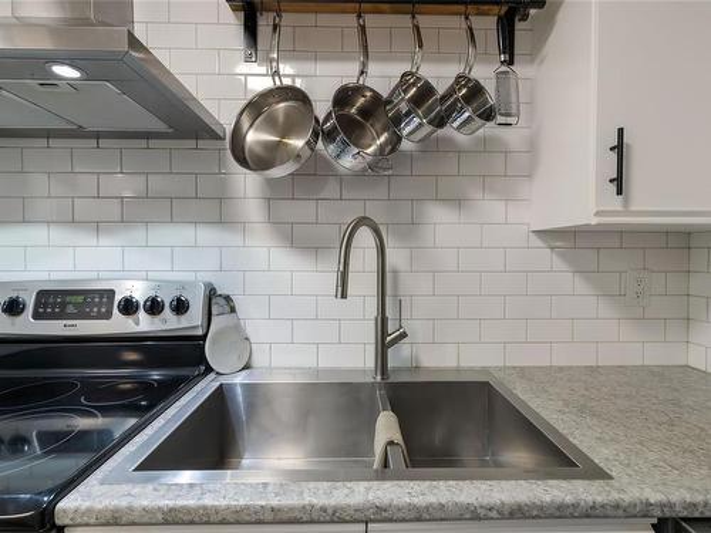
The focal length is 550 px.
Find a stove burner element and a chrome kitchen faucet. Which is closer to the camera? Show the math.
Stove burner element: at (118, 392), depth ≈ 134.1 cm
Chrome kitchen faucet: at (381, 290), depth ≈ 147.6 cm
Compare the depths: 134.1 < 147.6
Answer: stove burner element
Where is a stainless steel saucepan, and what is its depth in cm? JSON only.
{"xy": [275, 124], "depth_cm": 156.5}
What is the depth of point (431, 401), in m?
1.49
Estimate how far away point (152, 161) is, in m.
1.58
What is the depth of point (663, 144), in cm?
126.1
